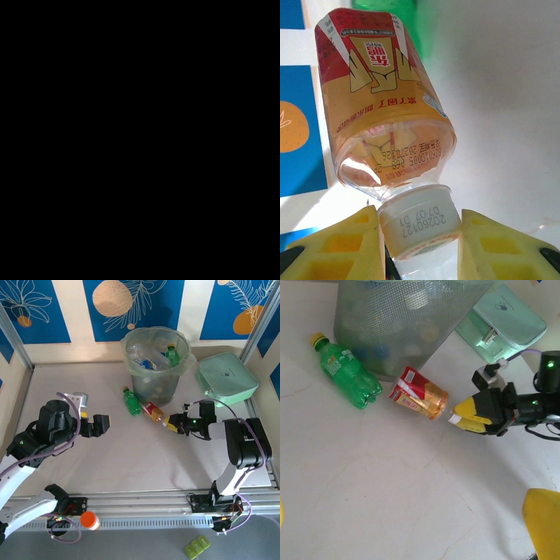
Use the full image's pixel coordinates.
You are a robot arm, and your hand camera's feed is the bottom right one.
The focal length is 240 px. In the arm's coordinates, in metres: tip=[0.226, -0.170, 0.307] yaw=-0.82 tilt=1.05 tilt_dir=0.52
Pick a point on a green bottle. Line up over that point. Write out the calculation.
Green bottle: at (344, 373)
Going straight down, the gripper lands at: (322, 544)
Error right in the image: about -0.010 m (measured parallel to the ground, though from here the point appears right of the landing spot)
Error up in the image: about 0.254 m
Image right, in the arm's axes = (cos(yaw), sin(yaw)) = (cos(-0.82), sin(-0.82)) = (0.682, -0.731)
Image up, in the arm's axes = (-sin(yaw), cos(yaw)) = (0.731, 0.682)
Move = error right * image right + error up * image up = -0.010 * (0.682, -0.731) + 0.254 * (0.731, 0.682) = (0.179, 0.181) m
Target = tip + move = (0.226, -0.170) + (0.179, 0.181) = (0.405, 0.011) m
Length of the move = sqrt(0.179^2 + 0.181^2) = 0.255 m
Lined up already (within 0.02 m)? 0.255 >= 0.02, so no
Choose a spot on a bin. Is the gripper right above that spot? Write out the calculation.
Bin: at (398, 320)
Going straight down, the gripper lands at: (322, 544)
Error right in the image: about 0.047 m
Error up in the image: about 0.285 m
Image right, in the arm's axes = (cos(yaw), sin(yaw)) = (cos(-0.82), sin(-0.82)) = (0.682, -0.731)
Image up, in the arm's axes = (-sin(yaw), cos(yaw)) = (0.731, 0.682)
Move = error right * image right + error up * image up = 0.047 * (0.682, -0.731) + 0.285 * (0.731, 0.682) = (0.240, 0.160) m
Target = tip + move = (0.226, -0.170) + (0.240, 0.160) = (0.466, -0.010) m
Length of the move = sqrt(0.240^2 + 0.160^2) = 0.288 m
Lined up (within 0.02 m)? 0.288 >= 0.02, so no
